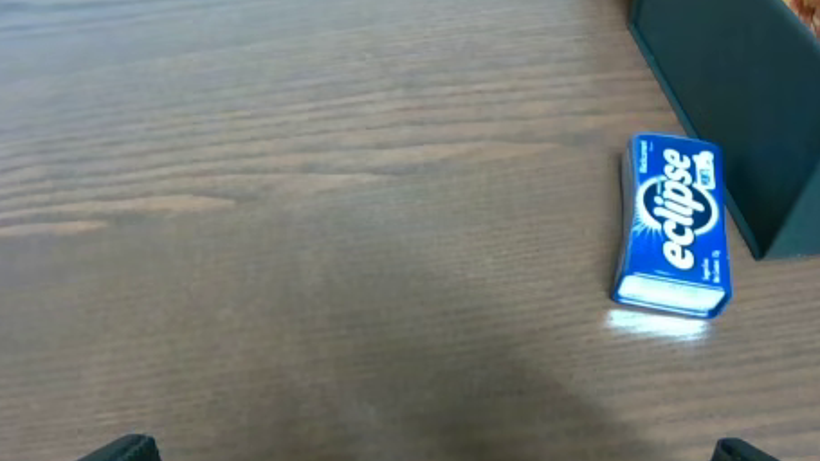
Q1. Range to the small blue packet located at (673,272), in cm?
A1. Looks like 21.0 centimeters.

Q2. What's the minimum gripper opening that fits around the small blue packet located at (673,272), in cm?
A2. I'd estimate 3.7 centimeters.

